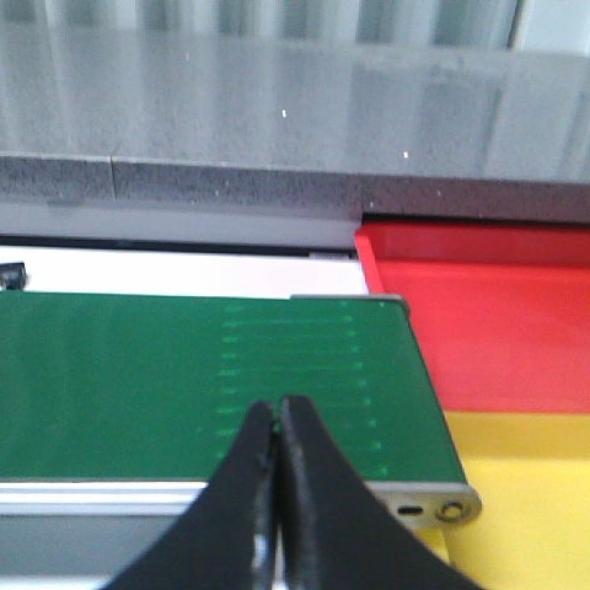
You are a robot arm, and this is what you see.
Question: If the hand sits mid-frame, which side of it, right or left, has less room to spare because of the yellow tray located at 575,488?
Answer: right

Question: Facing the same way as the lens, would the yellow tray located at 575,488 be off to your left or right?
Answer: right

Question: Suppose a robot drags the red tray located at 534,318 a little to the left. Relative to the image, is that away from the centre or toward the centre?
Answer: toward the centre

